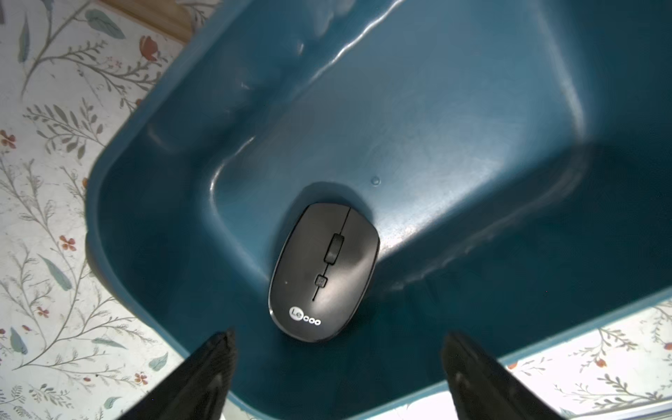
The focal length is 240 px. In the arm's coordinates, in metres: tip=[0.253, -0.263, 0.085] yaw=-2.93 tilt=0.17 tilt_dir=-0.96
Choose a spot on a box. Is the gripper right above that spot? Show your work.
Box: pixel (473, 109)
Spot straight below the gripper: (340, 278)
Error right in the image ≈ 0.071 m
Error up in the image ≈ 0.086 m
Image right, in the arm's axes = (cos(yaw), sin(yaw)) = (cos(-2.93), sin(-2.93)) = (-0.978, -0.210)
Image up, in the arm's axes = (-sin(yaw), cos(yaw)) = (0.210, -0.978)
Move = error right × image right + error up × image up = 0.071 × (-0.978, -0.210) + 0.086 × (0.210, -0.978) = (-0.051, -0.099) m
Target = tip + move = (0.253, -0.263) + (-0.051, -0.099) = (0.202, -0.362) m
Distance to move = √((-0.051)² + (-0.099)²) = 0.111 m
Lined up (within 0.02 m)? 0.111 ≥ 0.02, so no
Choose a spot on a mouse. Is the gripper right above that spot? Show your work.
Mouse: pixel (323, 272)
Spot straight below the gripper: (340, 278)
Error right in the image ≈ -0.010 m
Error up in the image ≈ 0.003 m
Image right, in the arm's axes = (cos(yaw), sin(yaw)) = (cos(-2.93), sin(-2.93)) = (-0.978, -0.210)
Image up, in the arm's axes = (-sin(yaw), cos(yaw)) = (0.210, -0.978)
Move = error right × image right + error up × image up = -0.010 × (-0.978, -0.210) + 0.003 × (0.210, -0.978) = (0.010, -0.001) m
Target = tip + move = (0.253, -0.263) + (0.010, -0.001) = (0.263, -0.264) m
Distance to move = √(0.010² + (-0.001)²) = 0.010 m
Lined up (within 0.02 m)? 0.010 < 0.02, so yes
